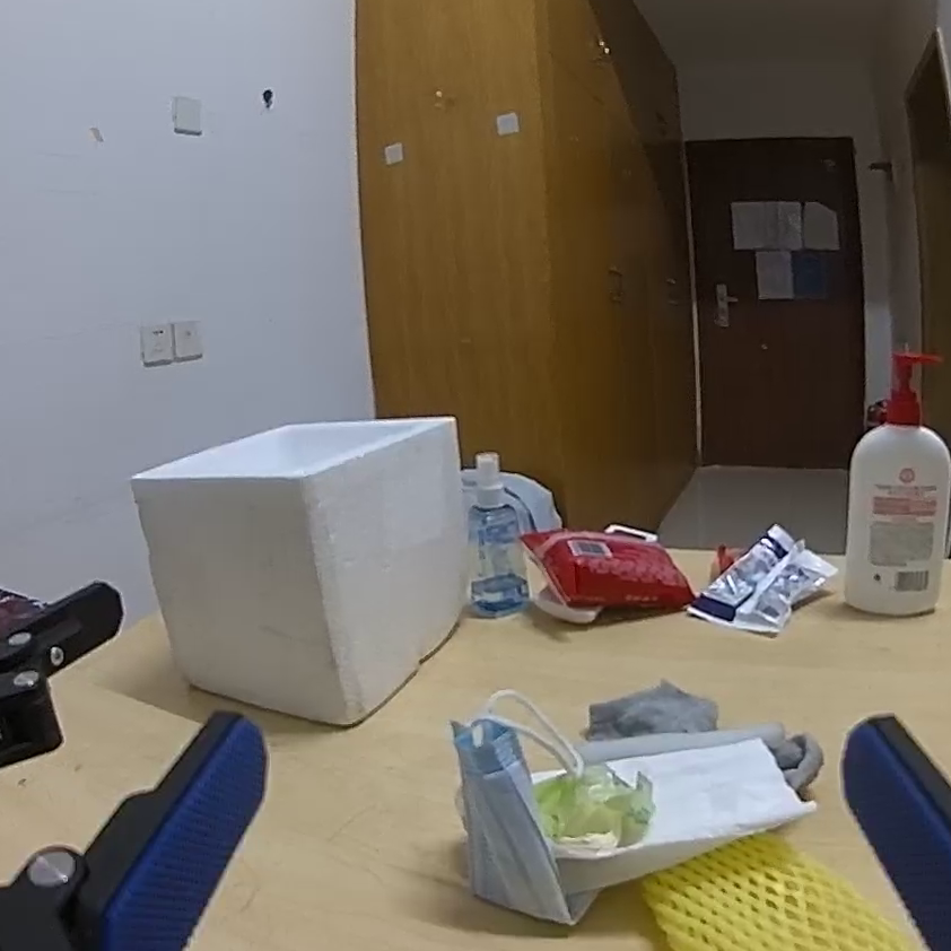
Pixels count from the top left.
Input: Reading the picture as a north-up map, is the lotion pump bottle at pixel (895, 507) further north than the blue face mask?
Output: yes
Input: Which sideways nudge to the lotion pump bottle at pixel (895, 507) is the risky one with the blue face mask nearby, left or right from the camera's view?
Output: left
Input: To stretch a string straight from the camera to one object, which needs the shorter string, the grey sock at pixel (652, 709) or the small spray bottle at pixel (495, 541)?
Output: the grey sock
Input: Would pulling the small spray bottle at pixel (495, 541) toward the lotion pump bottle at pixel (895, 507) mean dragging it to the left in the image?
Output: no
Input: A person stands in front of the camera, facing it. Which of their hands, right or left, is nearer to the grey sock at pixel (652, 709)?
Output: left
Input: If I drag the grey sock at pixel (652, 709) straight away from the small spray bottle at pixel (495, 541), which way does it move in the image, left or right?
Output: right
